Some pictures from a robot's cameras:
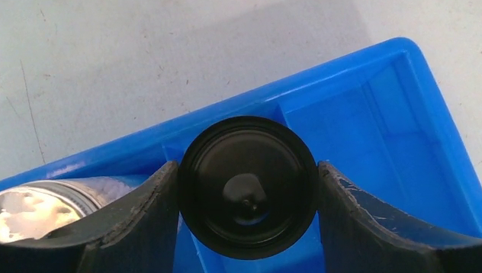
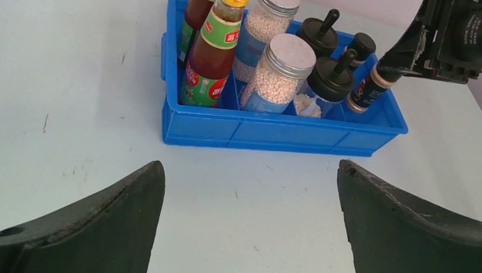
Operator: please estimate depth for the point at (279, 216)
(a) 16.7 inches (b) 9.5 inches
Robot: (a) 16.7 inches
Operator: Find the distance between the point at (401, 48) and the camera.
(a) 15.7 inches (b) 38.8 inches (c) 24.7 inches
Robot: (a) 15.7 inches
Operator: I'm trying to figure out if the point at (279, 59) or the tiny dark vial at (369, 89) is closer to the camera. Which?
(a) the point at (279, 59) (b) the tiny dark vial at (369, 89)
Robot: (a) the point at (279, 59)
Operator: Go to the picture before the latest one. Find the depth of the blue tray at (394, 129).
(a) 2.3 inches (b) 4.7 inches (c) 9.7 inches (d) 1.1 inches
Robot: (c) 9.7 inches
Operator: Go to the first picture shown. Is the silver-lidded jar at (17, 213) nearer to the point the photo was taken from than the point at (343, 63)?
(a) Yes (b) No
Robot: (a) Yes
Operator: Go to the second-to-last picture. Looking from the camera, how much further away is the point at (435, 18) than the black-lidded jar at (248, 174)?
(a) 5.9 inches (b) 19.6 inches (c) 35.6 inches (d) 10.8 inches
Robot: (a) 5.9 inches
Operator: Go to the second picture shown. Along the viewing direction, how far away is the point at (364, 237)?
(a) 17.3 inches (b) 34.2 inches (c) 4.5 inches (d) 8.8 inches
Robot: (c) 4.5 inches
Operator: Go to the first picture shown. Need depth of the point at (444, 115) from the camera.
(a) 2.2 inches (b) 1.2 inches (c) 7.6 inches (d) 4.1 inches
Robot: (c) 7.6 inches
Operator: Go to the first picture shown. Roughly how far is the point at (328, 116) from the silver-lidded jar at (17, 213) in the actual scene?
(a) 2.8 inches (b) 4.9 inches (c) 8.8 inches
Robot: (c) 8.8 inches
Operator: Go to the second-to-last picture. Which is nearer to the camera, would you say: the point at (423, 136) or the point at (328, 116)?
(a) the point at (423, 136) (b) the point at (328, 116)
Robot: (a) the point at (423, 136)
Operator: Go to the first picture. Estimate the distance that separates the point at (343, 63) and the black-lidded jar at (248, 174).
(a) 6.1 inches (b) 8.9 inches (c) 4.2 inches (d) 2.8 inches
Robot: (c) 4.2 inches
